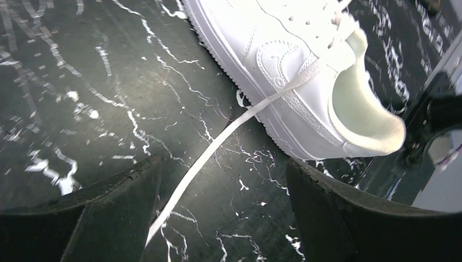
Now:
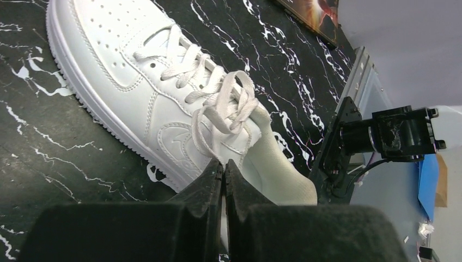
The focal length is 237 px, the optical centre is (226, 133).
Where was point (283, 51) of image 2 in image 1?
[375, 9]
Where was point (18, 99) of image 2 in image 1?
[150, 15]
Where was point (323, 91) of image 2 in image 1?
[414, 59]
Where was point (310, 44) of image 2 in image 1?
[407, 6]
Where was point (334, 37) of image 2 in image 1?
[437, 1]
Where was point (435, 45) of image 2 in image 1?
out of view
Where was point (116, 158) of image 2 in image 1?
[213, 78]
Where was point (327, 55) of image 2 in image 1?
[424, 21]
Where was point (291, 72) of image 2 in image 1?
[380, 33]
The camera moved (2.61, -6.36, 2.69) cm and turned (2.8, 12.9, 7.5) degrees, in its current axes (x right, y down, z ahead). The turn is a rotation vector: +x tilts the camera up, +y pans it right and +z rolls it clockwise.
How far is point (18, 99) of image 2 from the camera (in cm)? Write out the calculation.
Same point in image 1: (150, 15)
Lens distortion: small
With the camera's turn undone = (150, 15) rotated by (-2.8, -12.9, -7.5) degrees = (72, 32)
Shift in y = 32 - 99 = -67 px
Pixels from centre = 32 - 133 = -101 px
Depth = (focal length * move down - pixels from centre * move ahead) / shift = (237 * (-6.36) - (-101) * 2.69) / (-67) = (-1507.32 - (-271.69)) / (-67) = -1235.63 / (-67) = 18.4 cm
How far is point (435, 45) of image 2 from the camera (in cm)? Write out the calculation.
Same point in image 1: out of view, so can't triangulate
Depth ~ 52.7 cm
